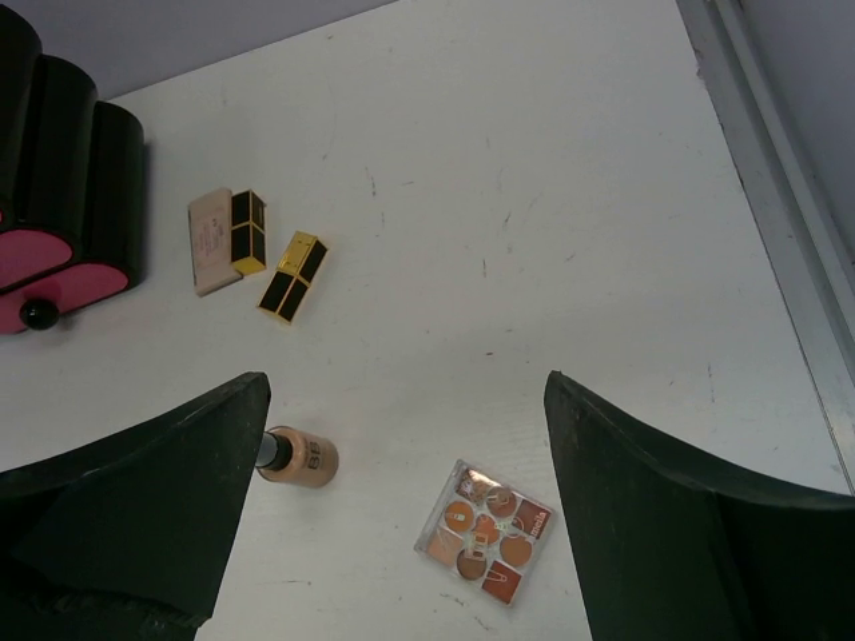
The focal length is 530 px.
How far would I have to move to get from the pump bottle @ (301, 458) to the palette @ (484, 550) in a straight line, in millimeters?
130
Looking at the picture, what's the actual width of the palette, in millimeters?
71
